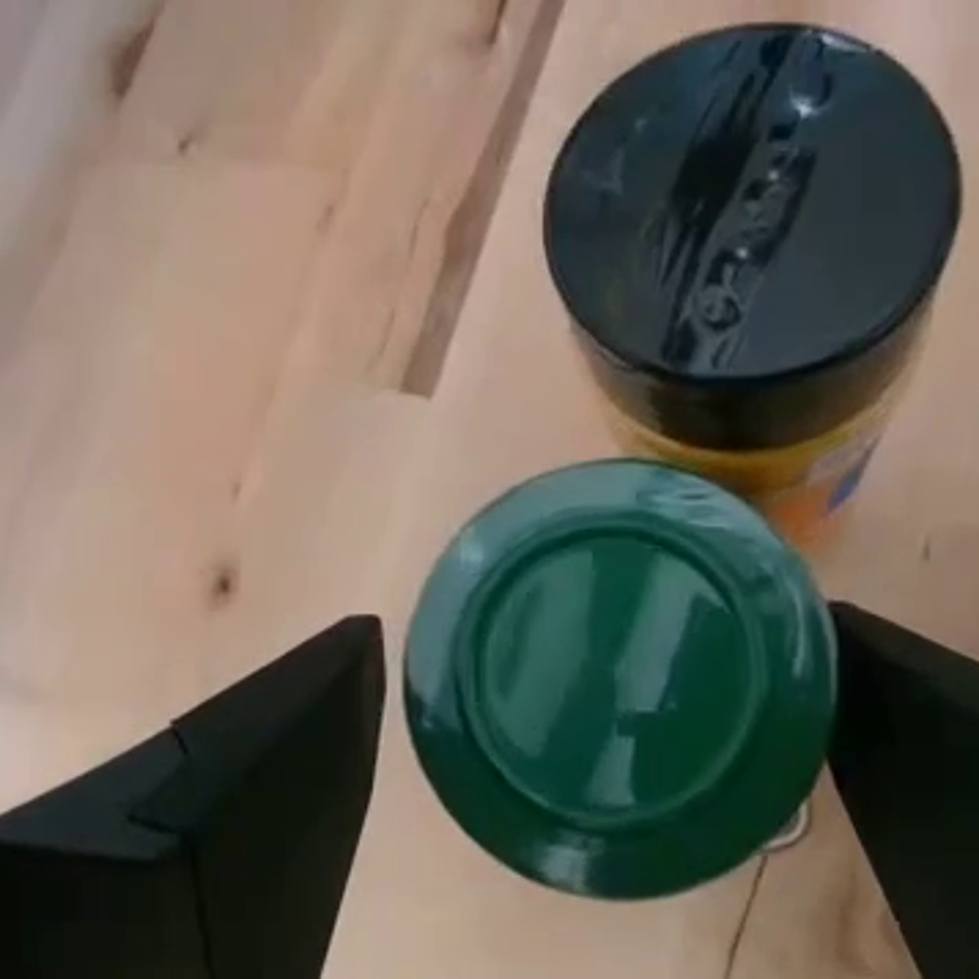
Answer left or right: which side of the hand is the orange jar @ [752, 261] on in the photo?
Right.
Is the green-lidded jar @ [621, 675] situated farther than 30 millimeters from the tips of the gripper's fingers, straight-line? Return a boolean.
False
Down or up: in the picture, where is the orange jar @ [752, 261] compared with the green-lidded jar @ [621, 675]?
Up.
